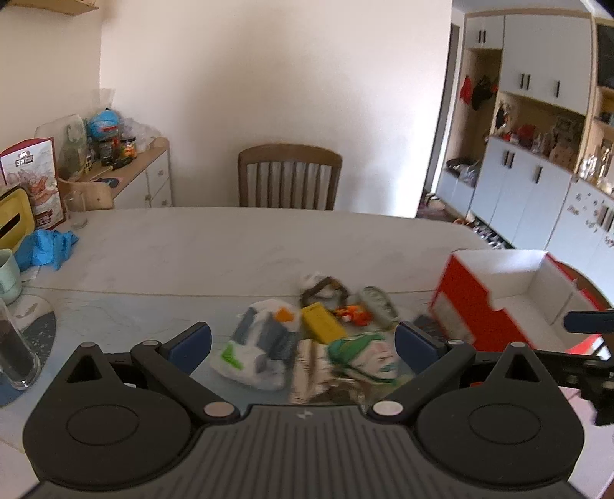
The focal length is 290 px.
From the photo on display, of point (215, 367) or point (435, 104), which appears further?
point (435, 104)

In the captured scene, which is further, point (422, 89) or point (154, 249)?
point (422, 89)

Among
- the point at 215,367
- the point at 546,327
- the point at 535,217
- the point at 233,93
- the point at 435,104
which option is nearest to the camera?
the point at 215,367

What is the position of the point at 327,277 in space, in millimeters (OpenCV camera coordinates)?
(33, 35, 433)

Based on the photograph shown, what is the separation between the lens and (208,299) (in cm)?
41.0

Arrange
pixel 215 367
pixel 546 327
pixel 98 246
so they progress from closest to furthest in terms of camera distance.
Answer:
pixel 215 367, pixel 546 327, pixel 98 246

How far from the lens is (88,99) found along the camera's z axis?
81.9cm

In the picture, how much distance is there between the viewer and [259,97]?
1.093 m

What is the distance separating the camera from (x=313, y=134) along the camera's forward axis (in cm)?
122.4

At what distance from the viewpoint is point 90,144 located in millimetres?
832

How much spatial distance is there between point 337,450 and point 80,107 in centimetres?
134.0

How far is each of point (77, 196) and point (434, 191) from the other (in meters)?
3.372

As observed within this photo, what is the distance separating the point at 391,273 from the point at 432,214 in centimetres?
261.5

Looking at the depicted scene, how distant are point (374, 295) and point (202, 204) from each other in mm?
1126

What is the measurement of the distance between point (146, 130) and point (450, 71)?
3028 millimetres

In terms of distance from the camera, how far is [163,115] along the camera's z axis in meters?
1.052

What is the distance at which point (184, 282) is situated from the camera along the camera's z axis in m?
0.434

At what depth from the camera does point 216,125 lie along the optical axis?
112.8 centimetres

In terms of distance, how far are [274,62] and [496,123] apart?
221.4 cm

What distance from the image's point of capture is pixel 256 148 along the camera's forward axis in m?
1.127

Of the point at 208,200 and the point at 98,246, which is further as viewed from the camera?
the point at 208,200

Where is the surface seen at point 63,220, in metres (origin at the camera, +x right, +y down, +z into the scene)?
(-0.622, -0.086, 0.539)

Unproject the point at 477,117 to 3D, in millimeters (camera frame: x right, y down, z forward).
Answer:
(1953, -1552, 2543)
